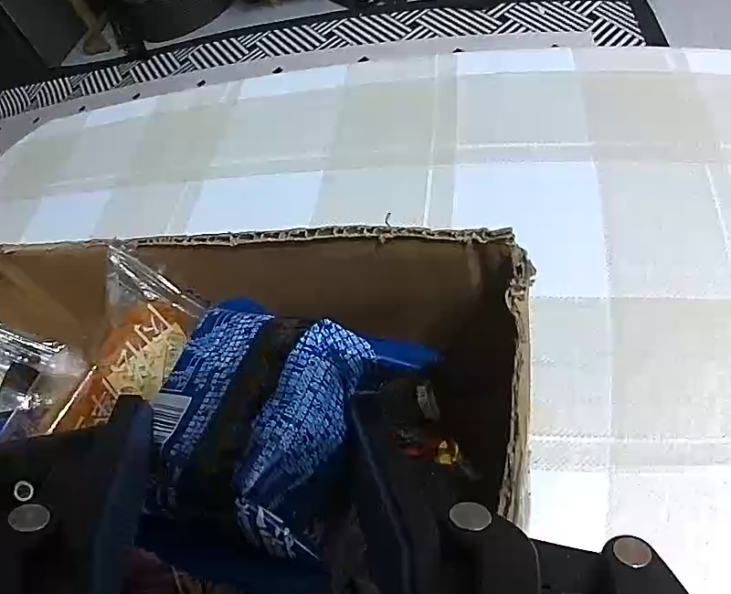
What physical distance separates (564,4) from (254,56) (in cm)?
72.1

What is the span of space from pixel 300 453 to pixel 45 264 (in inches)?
5.09

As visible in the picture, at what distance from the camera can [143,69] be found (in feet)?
4.252

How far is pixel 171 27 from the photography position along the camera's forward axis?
1302mm

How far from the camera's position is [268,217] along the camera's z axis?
27.8 cm

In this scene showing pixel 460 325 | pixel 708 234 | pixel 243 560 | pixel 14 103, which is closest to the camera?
pixel 243 560

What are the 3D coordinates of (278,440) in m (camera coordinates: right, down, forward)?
(-0.016, 0.027, 0.102)

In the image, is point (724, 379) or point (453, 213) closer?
point (724, 379)

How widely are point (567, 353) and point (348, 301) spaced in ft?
0.339

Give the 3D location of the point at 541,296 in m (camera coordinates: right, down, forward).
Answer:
(0.073, 0.000, 0.224)

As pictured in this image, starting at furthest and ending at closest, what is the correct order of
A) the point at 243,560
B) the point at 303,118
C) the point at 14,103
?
1. the point at 14,103
2. the point at 303,118
3. the point at 243,560

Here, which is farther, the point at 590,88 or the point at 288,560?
the point at 590,88

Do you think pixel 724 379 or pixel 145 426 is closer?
pixel 145 426

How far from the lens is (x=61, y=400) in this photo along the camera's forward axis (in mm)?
141

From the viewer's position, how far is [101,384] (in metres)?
0.136

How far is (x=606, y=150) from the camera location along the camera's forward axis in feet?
0.830

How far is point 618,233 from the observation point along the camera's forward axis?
0.753ft

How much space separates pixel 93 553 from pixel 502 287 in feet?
0.331

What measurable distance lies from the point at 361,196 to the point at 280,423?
18.4 centimetres

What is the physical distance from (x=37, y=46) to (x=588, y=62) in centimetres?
163.4

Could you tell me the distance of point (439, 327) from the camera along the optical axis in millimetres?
153

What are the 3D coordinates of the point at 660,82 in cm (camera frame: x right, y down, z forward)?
(17.1, -11.4, 26.7)

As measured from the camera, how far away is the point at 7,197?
1.138 ft
